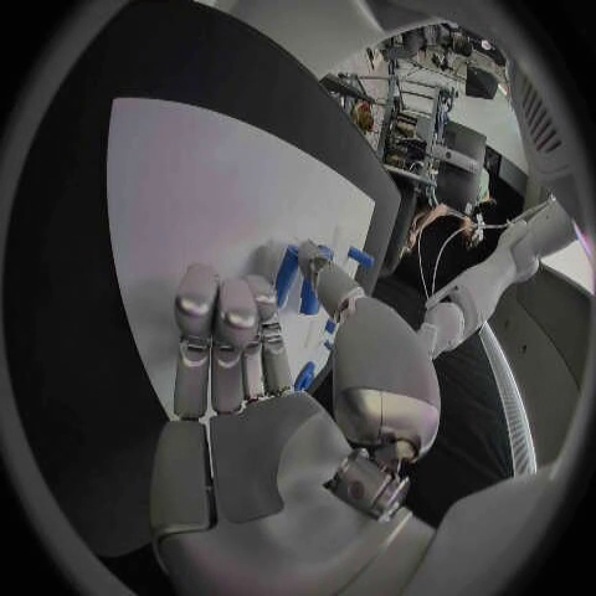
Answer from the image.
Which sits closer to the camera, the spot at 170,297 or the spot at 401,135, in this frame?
spot at 170,297

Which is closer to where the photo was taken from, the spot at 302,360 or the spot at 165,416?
spot at 165,416

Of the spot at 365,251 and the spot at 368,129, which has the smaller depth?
spot at 365,251

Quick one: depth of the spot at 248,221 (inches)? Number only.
4.5

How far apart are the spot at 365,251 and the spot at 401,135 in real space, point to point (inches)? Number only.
53.4

